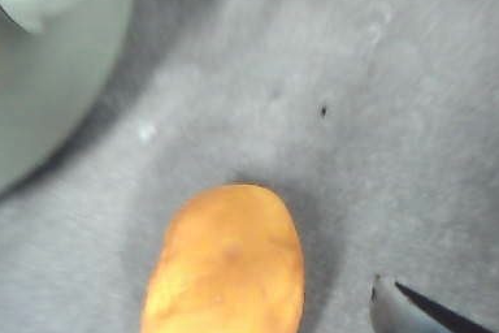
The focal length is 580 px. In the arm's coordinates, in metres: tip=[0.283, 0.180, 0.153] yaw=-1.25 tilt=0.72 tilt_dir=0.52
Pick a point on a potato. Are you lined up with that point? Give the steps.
Potato: at (225, 305)
Where the gripper would land if lowered straight down: (205, 320)
Gap right in the picture: about 0.007 m
Gap up in the picture: about 0.005 m
Picture right, in the arm's axes = (cos(yaw), sin(yaw)) = (cos(-1.25), sin(-1.25)) = (0.315, -0.949)
Picture up, in the arm's axes = (-sin(yaw), cos(yaw)) = (0.949, 0.315)
Move = gap right * picture right + gap up * picture up = 0.007 * (0.315, -0.949) + 0.005 * (0.949, 0.315) = (0.007, -0.005) m
Goal = tip + move = (0.283, 0.180) + (0.007, -0.005) = (0.290, 0.175) m
Distance to move = sqrt(0.007^2 + (-0.005)^2) = 0.009 m
Lined up (within 0.02 m)? 0.009 < 0.02, so yes
